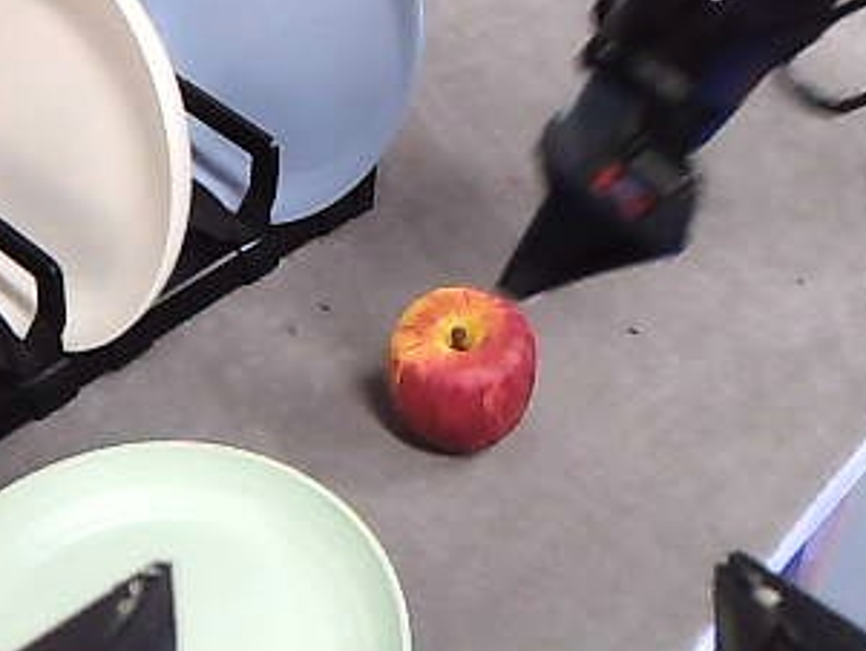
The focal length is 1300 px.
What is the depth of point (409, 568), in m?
0.584
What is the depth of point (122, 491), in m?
0.577
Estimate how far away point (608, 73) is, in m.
0.484
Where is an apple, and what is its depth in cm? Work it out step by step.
Pixel: (461, 349)
Edge pixels: (461, 289), (461, 450)
Size in the image = 450 - 289 = 161 px
True size ≈ 7.6 cm
Distance = focal length · true size / size in the image = 1300 · 7.6 / 161 = 61.4 cm
